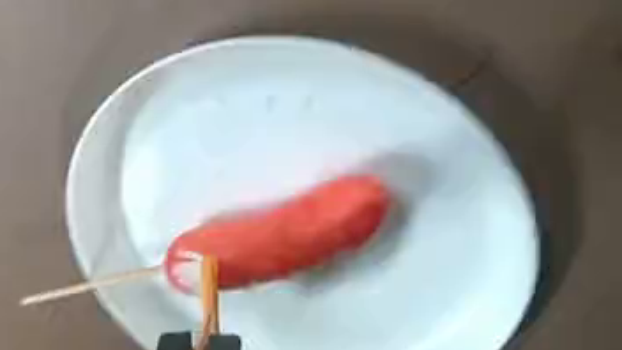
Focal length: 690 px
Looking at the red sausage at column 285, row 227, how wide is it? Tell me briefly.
Roughly 3.0 centimeters.

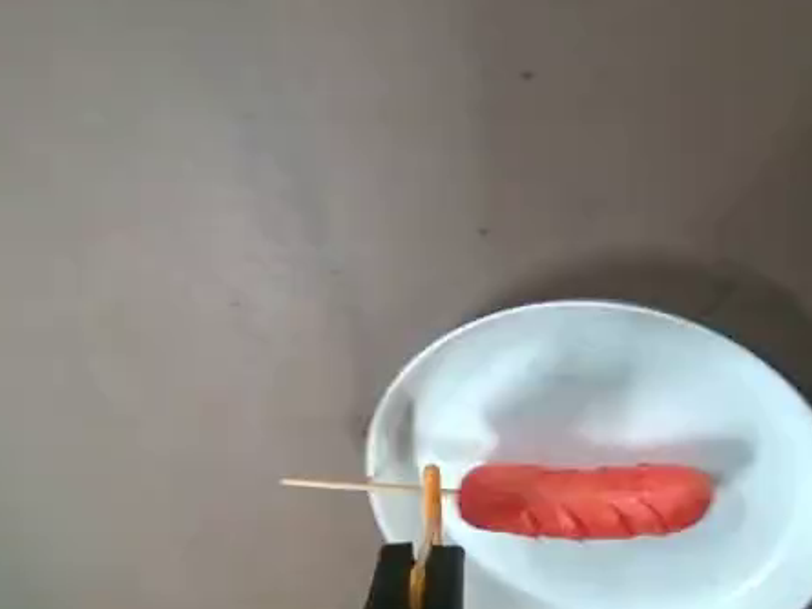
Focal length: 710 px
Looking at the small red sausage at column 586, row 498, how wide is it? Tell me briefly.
Roughly 2.7 centimeters.

